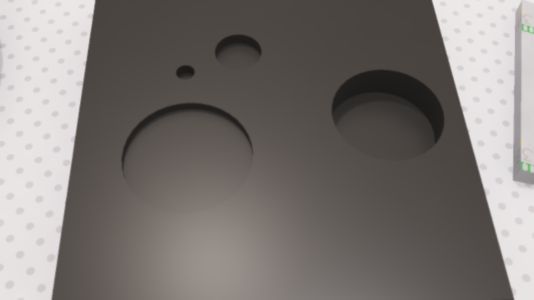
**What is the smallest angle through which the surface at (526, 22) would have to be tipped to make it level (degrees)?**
10°

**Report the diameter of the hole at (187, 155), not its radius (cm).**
5.3 centimeters

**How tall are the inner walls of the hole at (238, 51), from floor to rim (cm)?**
0.6 centimeters

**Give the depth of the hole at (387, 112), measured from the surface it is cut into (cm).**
1.6 centimeters

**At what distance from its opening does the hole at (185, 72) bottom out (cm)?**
0.6 centimeters

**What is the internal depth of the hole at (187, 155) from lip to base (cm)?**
0.4 centimeters

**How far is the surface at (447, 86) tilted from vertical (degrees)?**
90°

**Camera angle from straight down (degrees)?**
33°

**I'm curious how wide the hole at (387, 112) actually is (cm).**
4.8 centimeters

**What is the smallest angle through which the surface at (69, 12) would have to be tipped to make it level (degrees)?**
0°

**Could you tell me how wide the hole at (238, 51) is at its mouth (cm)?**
2.1 centimeters

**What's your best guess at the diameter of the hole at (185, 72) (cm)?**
0.8 centimeters

